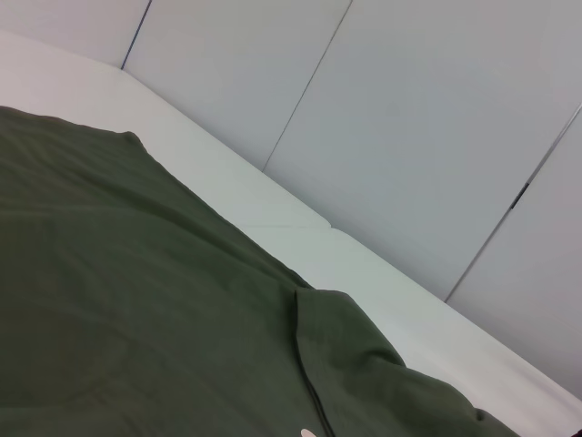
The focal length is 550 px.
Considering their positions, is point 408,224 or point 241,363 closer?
point 241,363

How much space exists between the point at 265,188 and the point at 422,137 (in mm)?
258

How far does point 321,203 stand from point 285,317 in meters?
0.491

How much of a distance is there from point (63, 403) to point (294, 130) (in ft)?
2.472

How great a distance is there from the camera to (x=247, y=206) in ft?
2.445

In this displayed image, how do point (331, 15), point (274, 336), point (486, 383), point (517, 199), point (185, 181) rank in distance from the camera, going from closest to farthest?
point (274, 336)
point (486, 383)
point (185, 181)
point (517, 199)
point (331, 15)

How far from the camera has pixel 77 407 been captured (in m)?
0.277

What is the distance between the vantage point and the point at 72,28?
1011 millimetres

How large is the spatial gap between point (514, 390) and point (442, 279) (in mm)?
257

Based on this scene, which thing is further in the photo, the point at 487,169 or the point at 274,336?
the point at 487,169

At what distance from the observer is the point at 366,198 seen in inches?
35.95

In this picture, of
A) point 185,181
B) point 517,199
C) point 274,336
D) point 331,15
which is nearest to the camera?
point 274,336

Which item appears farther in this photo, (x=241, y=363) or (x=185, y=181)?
(x=185, y=181)

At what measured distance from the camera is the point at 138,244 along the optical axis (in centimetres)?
46.4

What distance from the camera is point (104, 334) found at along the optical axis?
337 mm

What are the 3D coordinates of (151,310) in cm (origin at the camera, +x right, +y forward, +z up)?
(-9.2, 38.4, -6.1)

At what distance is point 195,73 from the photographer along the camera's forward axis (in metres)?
1.066

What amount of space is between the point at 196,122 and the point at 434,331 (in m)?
0.624

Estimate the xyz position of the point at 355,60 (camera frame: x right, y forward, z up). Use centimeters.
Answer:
(11.5, 91.8, 26.8)

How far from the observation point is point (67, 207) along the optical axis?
1.514 ft

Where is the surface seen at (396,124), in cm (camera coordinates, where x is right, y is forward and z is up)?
(17.7, 88.8, 15.7)

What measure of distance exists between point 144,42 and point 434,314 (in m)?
0.782

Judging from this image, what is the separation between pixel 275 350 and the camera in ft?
1.385
